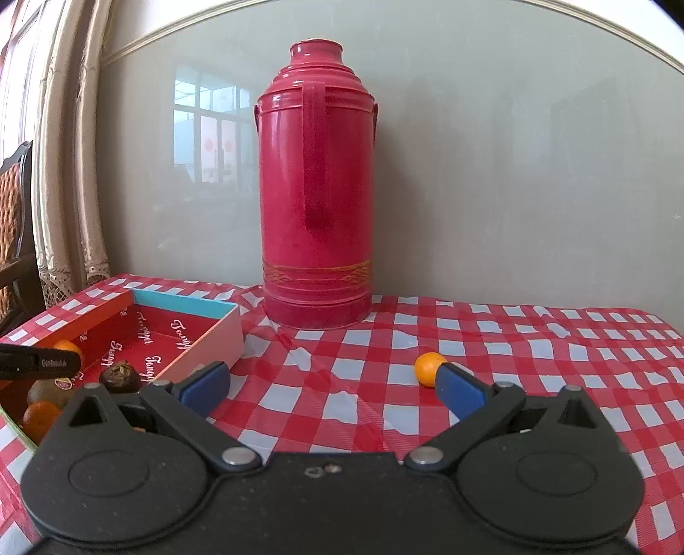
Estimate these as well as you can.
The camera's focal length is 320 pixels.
Q: If the dark brown fruit @ (119, 378) drifted to the right in the image, would it gain clearance from the red flask?
[A] yes
[B] no
A: B
Q: Suppose the wrist-camera picture is spun 180 degrees. Of the red flask or the dark brown fruit @ (119, 378), which ends up closer to the image's bottom?
[A] the red flask
[B] the dark brown fruit
A: A
Q: To crop the dark brown fruit @ (119, 378) out of this picture while leaving the red flask in, which edge, left or right, should the crop come from?
[A] left
[B] right
A: A
Q: Reading the image line by line, starting at the top like a page of text, which of the orange @ (426, 365) or the red flask comes earlier?
[A] the orange
[B] the red flask
A: B
